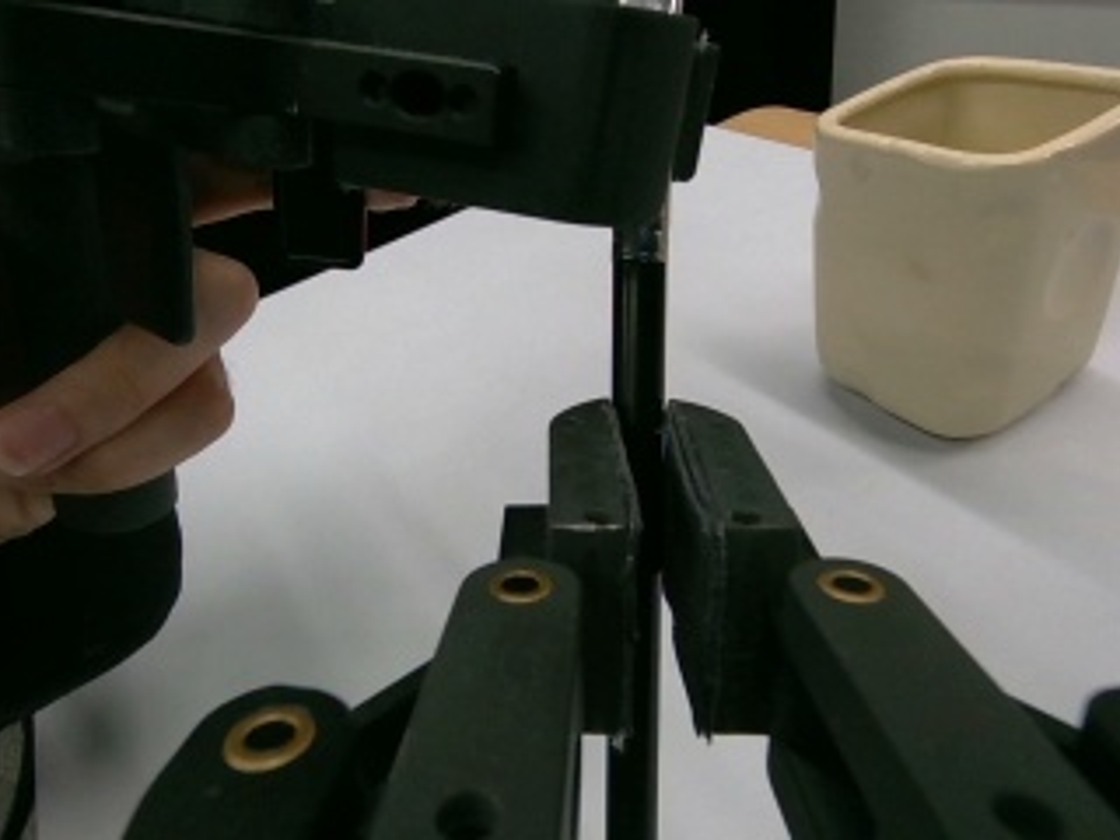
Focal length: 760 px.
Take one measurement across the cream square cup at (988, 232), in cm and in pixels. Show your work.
Real span ≈ 13.3 cm
Edge pixels: (988, 57), (988, 432)
Span in pixels = 432 − 57 = 375 px
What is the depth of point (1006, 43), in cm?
130.3
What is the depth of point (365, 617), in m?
0.268
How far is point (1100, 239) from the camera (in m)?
0.236
